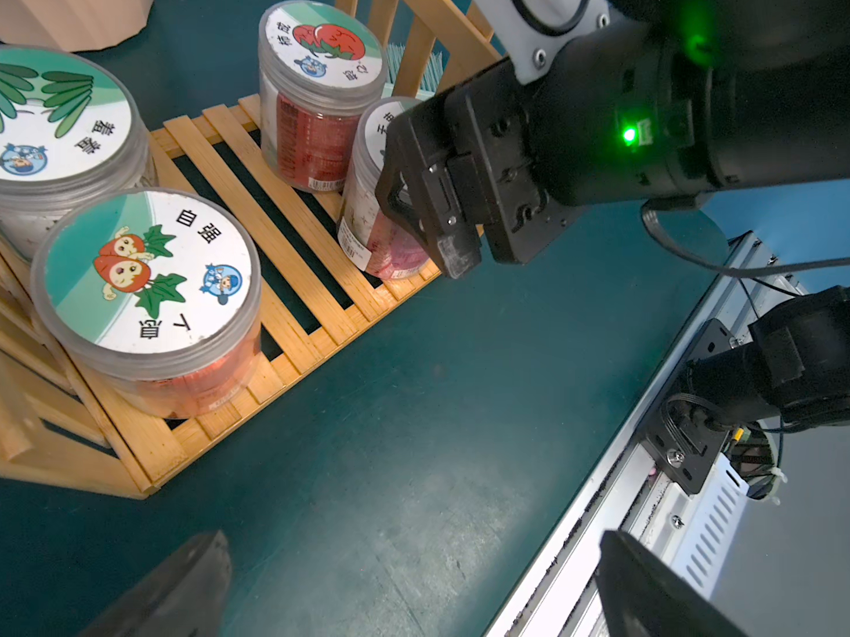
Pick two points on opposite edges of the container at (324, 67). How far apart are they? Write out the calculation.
Physical size ≈ 7.8 cm
Edge pixels: (260, 96), (380, 96)
Size in pixels = 380 - 260 = 120 px
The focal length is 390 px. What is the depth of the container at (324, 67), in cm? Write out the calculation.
Distance from the camera = focal length × physical size / size in pixels = 390 × 7.8 / 120 = 25.4 cm
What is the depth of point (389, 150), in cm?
17.3
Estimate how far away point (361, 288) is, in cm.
29.3
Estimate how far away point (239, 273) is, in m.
0.17
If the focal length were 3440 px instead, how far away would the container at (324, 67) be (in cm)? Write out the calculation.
Distance from the camera = focal length × physical size / size in pixels = 3440 × 7.8 / 120 = 223.6 cm
